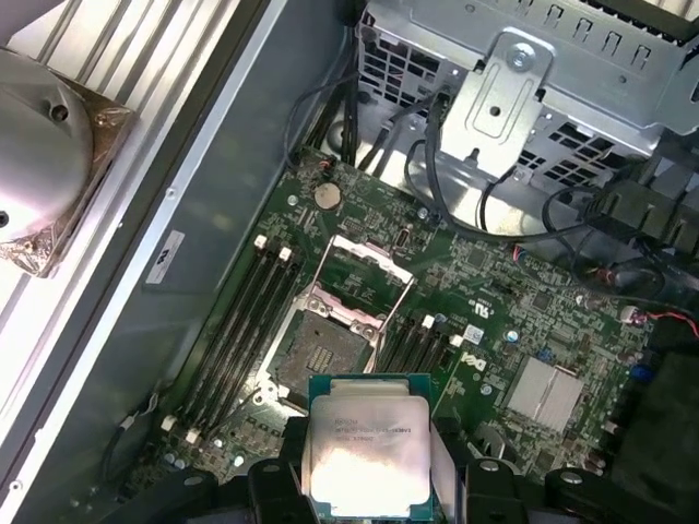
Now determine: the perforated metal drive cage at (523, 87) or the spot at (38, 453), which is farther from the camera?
The perforated metal drive cage at (523, 87).
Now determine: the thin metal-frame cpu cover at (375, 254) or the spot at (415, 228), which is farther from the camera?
The spot at (415, 228).
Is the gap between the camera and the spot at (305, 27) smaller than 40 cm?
Yes.
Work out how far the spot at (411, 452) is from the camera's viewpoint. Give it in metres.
0.152 m.
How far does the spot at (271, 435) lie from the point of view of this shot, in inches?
12.6 in.
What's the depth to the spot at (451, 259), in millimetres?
331 mm.
